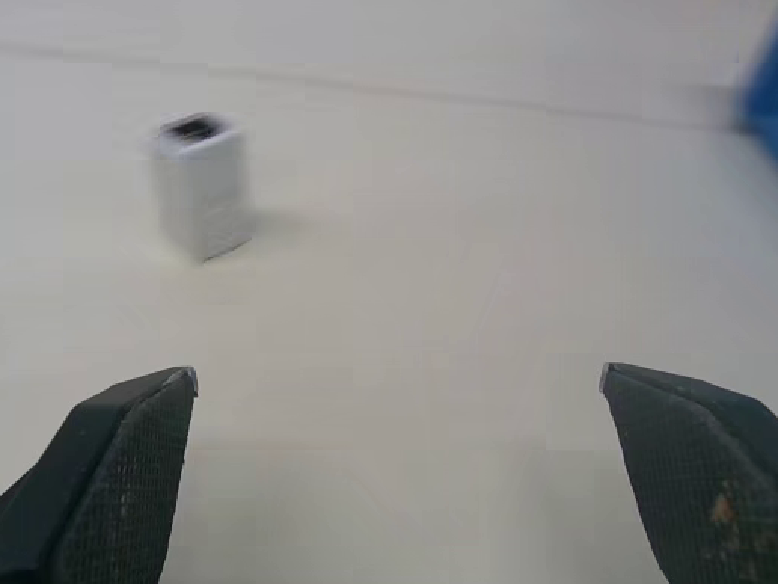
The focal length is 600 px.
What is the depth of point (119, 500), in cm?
6.9
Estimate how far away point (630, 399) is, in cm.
9.3
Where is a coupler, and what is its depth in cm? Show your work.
Location: (202, 186)
Edges: (192, 114), (210, 258)
Size in the image = √((210 − 192)² + (258 − 114)²) = 145 px
Actual size ≈ 4.0 cm
Distance = focal length × actual size ÷ size in the image = 600 × 4.0 ÷ 145 = 16.6 cm
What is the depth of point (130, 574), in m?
0.072
